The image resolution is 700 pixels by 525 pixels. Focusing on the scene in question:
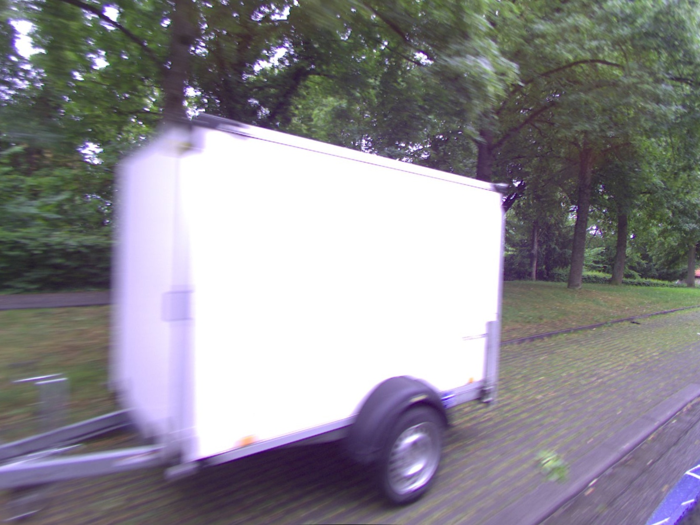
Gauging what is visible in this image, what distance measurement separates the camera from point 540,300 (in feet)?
37.5

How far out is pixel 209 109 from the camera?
1892mm

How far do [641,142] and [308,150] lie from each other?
10418 mm

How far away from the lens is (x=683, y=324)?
10.4 m

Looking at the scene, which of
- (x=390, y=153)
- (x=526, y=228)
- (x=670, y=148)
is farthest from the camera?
(x=526, y=228)

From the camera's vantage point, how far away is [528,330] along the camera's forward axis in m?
8.08

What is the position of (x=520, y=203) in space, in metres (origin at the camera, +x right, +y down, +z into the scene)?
(11.46, -3.81, 29.11)

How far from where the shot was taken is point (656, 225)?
23949 millimetres

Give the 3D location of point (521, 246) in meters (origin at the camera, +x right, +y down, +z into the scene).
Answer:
(14.18, -1.31, 35.89)

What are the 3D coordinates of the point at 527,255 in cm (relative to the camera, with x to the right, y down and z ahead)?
(1462, -57, 3572)

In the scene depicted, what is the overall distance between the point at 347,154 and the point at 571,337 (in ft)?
23.9

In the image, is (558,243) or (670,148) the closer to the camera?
(670,148)

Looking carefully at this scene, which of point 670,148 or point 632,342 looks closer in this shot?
point 632,342

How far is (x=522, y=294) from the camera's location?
477 inches

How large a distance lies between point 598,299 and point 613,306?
0.58 m

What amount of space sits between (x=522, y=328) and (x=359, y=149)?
6.75 m

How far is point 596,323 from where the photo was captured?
9.43m

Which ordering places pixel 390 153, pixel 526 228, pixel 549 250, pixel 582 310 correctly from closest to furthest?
pixel 390 153 < pixel 582 310 < pixel 526 228 < pixel 549 250

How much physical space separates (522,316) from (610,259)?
39.9 metres

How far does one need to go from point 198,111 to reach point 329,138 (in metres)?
0.70

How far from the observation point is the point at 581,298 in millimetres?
12734

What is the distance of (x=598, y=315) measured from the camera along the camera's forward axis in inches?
407

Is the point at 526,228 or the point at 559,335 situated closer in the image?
the point at 559,335
